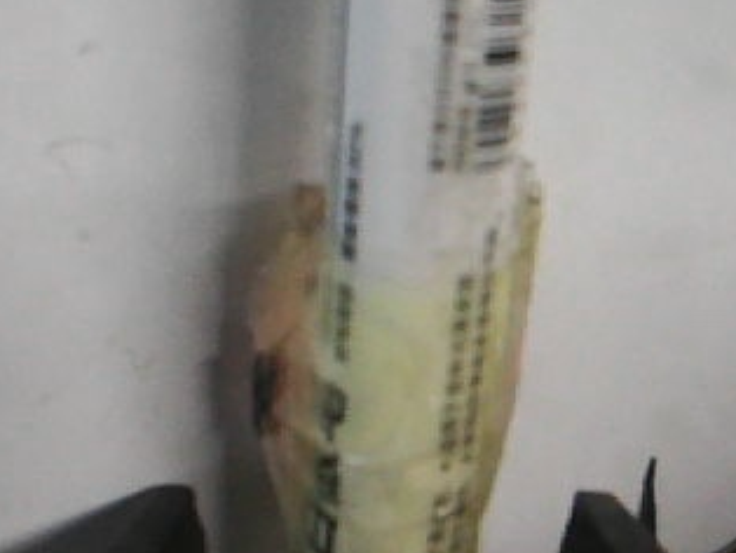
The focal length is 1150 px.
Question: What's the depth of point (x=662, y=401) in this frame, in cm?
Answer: 15.1 cm.

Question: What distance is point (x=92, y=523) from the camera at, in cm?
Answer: 12.1 cm.

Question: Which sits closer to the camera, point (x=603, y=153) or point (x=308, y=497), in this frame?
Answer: Point (x=308, y=497).

